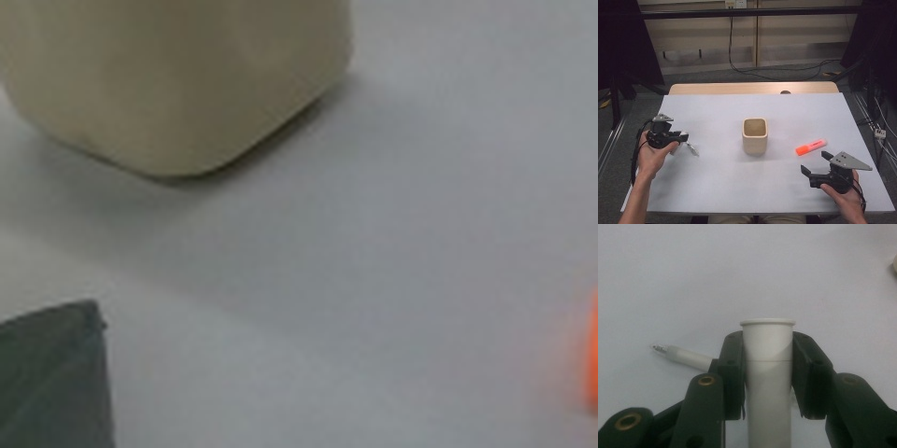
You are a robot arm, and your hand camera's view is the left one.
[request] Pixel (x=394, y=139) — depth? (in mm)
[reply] around 255 millimeters
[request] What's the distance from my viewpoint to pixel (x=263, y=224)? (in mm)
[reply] around 235 millimeters
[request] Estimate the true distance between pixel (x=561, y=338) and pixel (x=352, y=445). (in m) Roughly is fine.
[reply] around 0.05 meters
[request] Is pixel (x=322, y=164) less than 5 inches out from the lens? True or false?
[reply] false
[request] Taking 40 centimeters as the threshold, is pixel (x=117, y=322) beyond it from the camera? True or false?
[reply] false
